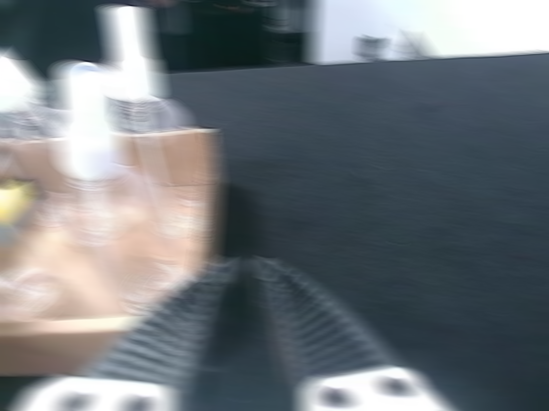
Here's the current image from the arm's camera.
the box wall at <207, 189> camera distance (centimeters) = 24.1
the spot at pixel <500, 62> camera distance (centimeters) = 38.5
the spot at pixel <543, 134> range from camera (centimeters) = 31.0
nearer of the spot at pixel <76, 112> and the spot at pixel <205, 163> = spot at pixel <76, 112>
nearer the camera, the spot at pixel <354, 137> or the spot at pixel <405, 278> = spot at pixel <405, 278>
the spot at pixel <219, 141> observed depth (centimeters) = 32.6
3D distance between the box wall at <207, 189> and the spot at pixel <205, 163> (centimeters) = 4.0
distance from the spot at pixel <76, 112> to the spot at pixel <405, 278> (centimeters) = 19.2
